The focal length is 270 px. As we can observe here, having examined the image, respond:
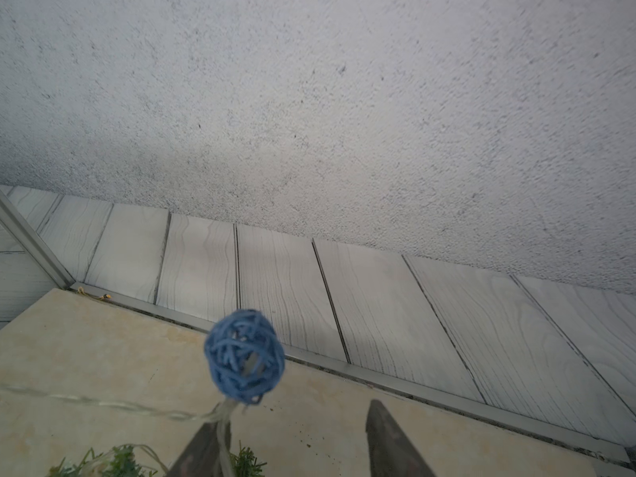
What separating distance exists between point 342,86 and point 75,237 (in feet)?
1.646

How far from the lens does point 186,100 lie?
0.317 meters

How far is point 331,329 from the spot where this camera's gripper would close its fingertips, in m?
0.296

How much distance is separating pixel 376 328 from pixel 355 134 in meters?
0.248

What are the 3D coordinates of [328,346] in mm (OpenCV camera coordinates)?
(14, 140, 363)

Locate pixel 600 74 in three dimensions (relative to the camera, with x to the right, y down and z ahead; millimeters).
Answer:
(207, -112, 218)

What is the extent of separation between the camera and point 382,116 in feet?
0.904

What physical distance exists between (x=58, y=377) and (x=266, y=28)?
406mm

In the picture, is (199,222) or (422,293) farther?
(199,222)

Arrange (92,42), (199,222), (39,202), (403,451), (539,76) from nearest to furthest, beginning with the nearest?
(403,451), (539,76), (92,42), (199,222), (39,202)

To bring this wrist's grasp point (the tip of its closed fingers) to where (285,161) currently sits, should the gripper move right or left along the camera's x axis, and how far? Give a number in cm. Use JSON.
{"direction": "left", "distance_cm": 3.6}

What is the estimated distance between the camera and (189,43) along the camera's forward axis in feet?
0.916

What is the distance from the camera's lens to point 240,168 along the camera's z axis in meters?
0.356

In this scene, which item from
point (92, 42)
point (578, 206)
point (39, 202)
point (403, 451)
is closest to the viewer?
point (403, 451)

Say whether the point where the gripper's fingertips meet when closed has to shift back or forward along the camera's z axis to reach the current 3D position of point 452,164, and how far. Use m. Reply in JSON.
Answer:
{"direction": "forward", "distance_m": 0.192}

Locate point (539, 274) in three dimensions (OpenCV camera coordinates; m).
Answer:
(0.252, 0.039, 0.322)

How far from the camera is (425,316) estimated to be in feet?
1.234

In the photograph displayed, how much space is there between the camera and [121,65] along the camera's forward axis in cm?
30.9

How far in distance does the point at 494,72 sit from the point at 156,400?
16.92 inches

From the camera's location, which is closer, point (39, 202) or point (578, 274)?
point (578, 274)

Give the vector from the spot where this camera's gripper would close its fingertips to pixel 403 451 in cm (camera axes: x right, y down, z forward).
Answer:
(2.8, -0.4, -2.4)

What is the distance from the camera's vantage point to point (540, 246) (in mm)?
308

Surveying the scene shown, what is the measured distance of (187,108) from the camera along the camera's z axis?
0.322 metres

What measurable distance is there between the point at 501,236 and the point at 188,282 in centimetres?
42.3

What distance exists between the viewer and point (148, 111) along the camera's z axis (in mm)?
336

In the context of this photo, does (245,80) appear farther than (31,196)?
No

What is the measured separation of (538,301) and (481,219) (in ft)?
0.403
